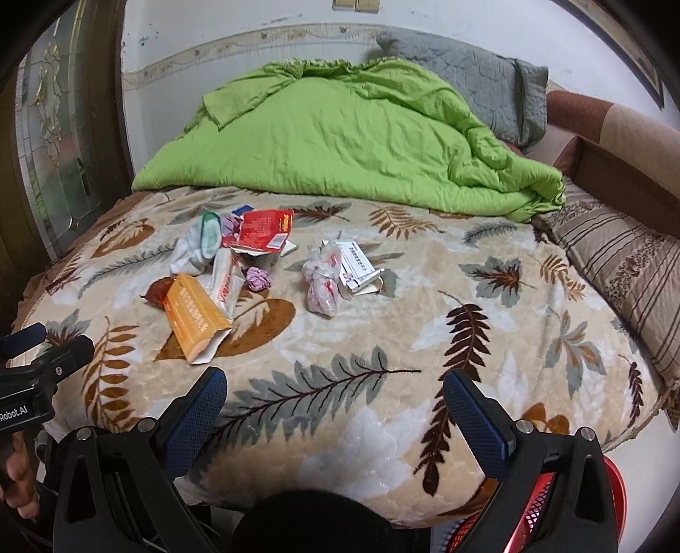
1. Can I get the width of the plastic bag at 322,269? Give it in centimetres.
3.7 centimetres.
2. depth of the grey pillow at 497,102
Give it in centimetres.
59.4 centimetres.
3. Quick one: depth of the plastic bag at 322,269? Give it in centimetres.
29.0 centimetres.
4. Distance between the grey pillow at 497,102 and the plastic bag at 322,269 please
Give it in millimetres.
918 millimetres.
